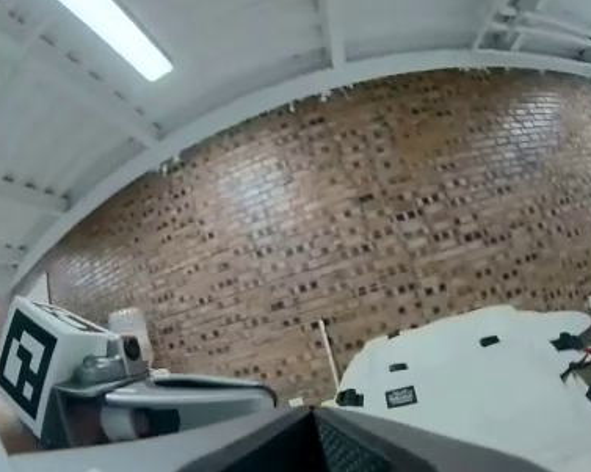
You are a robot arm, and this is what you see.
How much distance lies between pixel <533, 303> and the backpack at <513, 369>, point to point? Answer in a sentence.
As the crow flies, pixel <533, 303> to the backpack at <513, 369> is 1.51 m.

Pixel <469, 295> vs the backpack at <513, 369>, which is nearer the lens? Answer in a sentence.
Of the backpack at <513, 369> and pixel <469, 295>, the one nearer the lens is the backpack at <513, 369>.

Is pixel <533, 303> further away from the camera than pixel <203, 400>? Yes or no?
yes

is the camera less than 1 m away from pixel <182, 261>
Yes or no?
no

depth from camera for pixel <333, 151>
Answer in a sentence.
The z-distance from the camera to pixel <333, 151> is 1.56 m.

How far back from the lens is pixel <170, 91>? Answer in a sentence.
From the lens, pixel <170, 91> is about 1.75 m away.

